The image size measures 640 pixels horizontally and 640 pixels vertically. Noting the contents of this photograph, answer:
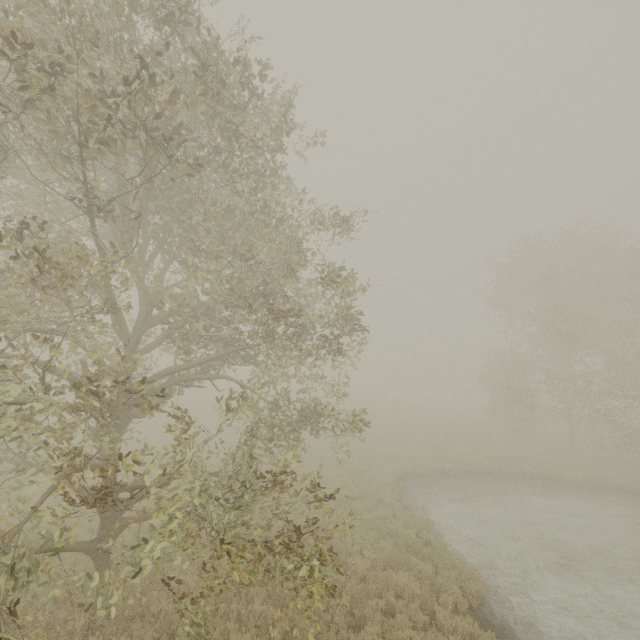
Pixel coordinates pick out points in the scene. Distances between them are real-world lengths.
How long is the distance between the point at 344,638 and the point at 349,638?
6.1 inches

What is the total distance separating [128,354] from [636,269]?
95.8ft

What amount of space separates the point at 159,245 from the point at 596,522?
20751 mm

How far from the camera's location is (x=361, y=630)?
713 cm

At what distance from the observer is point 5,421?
504 cm

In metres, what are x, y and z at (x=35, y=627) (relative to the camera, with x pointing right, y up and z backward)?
(-6.38, -6.90, -7.18)

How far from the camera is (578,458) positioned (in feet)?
70.8

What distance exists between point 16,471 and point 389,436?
23.2 metres

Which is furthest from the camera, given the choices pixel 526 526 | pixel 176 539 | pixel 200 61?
pixel 526 526

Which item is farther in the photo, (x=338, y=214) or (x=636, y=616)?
(x=636, y=616)

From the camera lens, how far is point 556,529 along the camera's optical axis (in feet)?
44.5

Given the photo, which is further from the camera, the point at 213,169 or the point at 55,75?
the point at 213,169

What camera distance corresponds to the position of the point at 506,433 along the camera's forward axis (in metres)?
28.4

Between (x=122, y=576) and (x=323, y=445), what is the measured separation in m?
18.1

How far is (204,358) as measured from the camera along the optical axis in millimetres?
8508

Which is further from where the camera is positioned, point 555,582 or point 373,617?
point 555,582

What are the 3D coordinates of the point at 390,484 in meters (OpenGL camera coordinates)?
(3.59, -8.37, -16.28)

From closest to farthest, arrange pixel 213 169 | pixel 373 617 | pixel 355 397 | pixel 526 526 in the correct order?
pixel 213 169
pixel 373 617
pixel 526 526
pixel 355 397

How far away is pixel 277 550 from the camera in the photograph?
225 inches

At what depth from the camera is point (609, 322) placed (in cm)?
2153

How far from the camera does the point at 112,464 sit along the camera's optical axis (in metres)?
4.52

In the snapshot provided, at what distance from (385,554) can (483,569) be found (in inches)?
137
